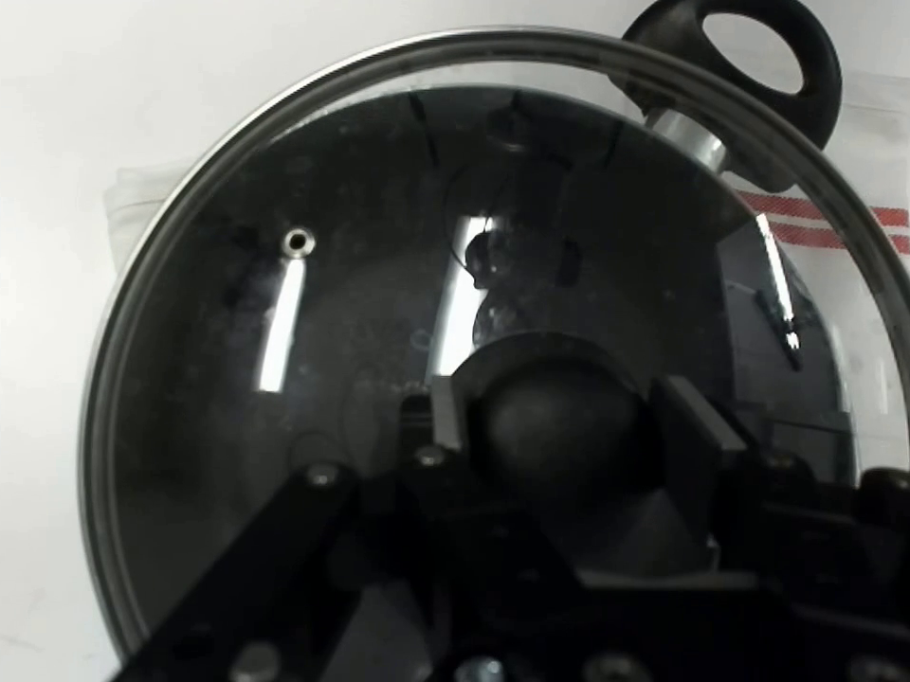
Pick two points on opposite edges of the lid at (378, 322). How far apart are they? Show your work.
Actual span ≈ 24.5 cm
Edges: (89, 381), (875, 221)
Span in pixels = sqrt((875 - 89)^2 + (381 - 221)^2) = 802 px
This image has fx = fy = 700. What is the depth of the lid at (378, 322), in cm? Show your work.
Depth = focal length * actual span / span in pixels = 700 * 24.5 / 802 = 21.4 cm
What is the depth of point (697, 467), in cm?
14.3
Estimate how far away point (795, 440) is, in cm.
22.2
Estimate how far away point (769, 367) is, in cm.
22.4
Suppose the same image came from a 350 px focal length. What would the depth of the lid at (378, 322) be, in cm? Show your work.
Depth = focal length * actual span / span in pixels = 350 * 24.5 / 802 = 10.7 cm
